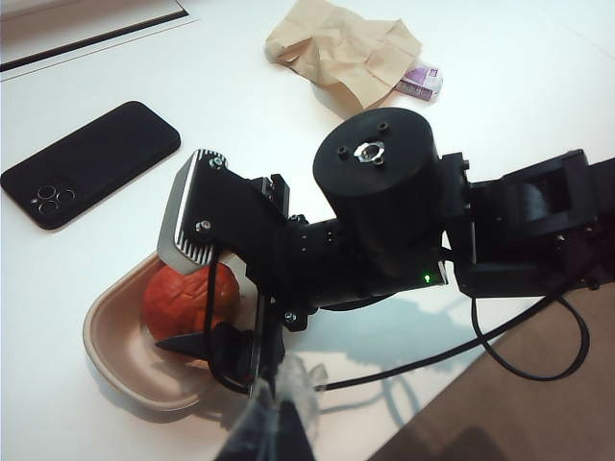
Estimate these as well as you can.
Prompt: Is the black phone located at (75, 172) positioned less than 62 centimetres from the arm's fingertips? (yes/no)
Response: yes

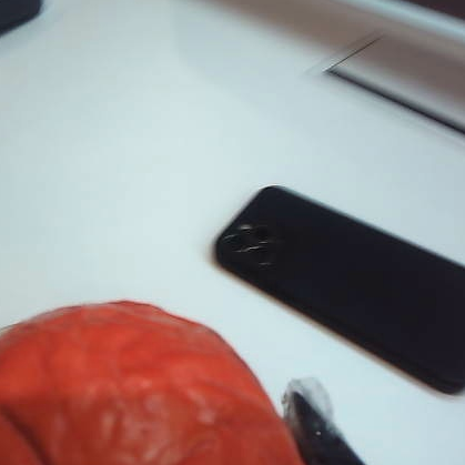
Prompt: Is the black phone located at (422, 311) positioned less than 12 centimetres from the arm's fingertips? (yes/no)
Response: no

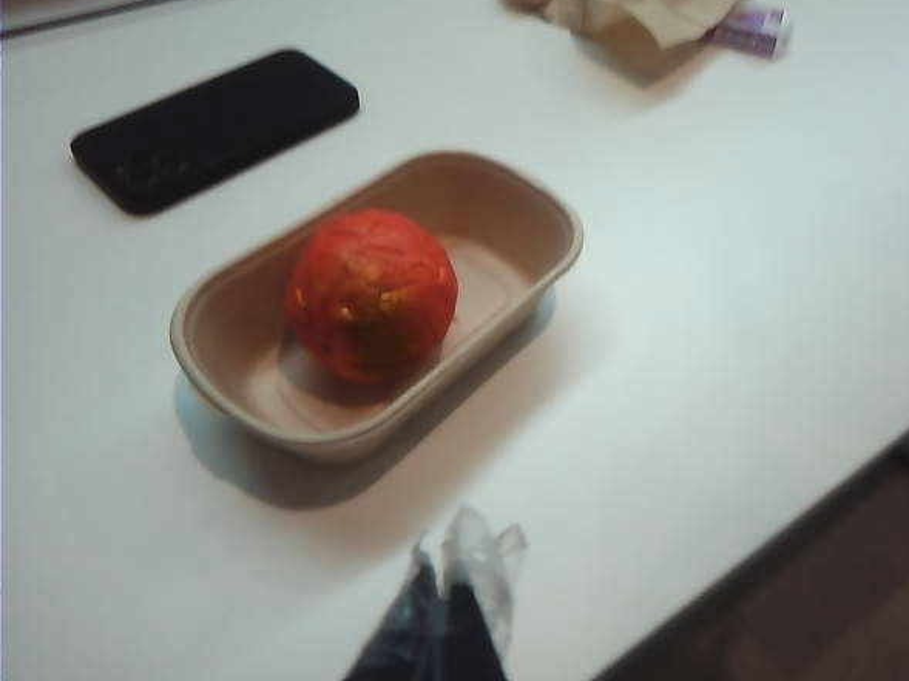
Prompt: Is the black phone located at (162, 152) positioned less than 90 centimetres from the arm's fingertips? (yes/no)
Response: yes

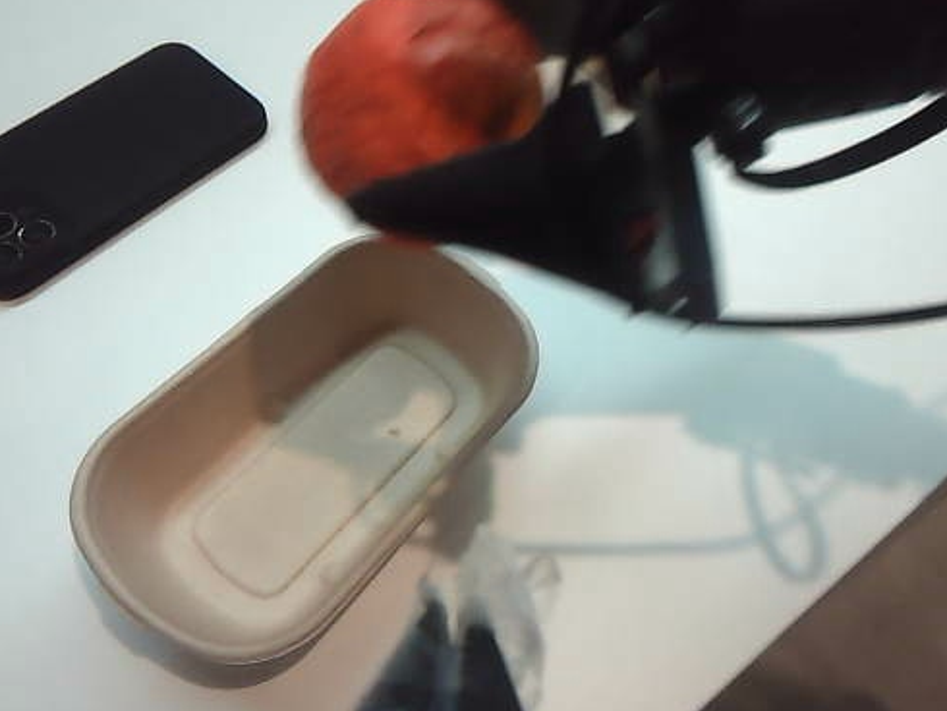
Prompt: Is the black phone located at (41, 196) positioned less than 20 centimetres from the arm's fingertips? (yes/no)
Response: no

